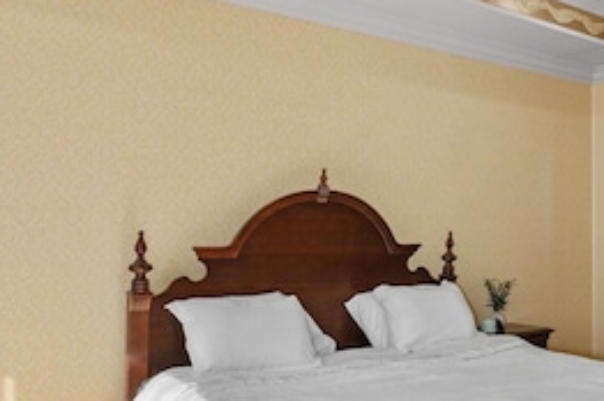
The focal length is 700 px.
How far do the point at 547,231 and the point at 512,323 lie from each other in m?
0.85

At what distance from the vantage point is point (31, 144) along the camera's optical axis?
3662 millimetres

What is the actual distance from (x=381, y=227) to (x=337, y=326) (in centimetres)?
68

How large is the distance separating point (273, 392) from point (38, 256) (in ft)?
4.34

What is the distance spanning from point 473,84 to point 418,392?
2.78m

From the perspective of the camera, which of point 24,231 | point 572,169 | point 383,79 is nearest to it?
point 24,231

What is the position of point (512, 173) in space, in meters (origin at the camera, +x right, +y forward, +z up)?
(1.61, 5.15, 0.21)

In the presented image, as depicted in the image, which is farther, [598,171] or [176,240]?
[598,171]

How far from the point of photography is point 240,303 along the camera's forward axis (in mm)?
3779

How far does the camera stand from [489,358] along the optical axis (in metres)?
3.58

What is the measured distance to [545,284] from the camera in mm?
5267

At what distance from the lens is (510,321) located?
5.04 meters

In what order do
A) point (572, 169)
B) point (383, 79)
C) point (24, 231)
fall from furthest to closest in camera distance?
point (572, 169), point (383, 79), point (24, 231)

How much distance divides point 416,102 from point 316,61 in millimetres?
770

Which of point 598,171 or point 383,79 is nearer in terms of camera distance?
point 383,79

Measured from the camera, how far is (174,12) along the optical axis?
4.03 m

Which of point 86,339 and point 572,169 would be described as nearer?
point 86,339

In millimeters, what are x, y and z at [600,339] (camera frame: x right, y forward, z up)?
(2498, 5461, -1177)

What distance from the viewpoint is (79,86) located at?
3.78 metres

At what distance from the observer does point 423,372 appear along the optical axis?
3351 millimetres

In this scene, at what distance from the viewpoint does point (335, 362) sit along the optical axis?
366 cm

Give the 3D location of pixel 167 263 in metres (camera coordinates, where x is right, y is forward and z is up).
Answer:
(-0.66, 3.93, -0.34)

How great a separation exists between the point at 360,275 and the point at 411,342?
0.57 meters
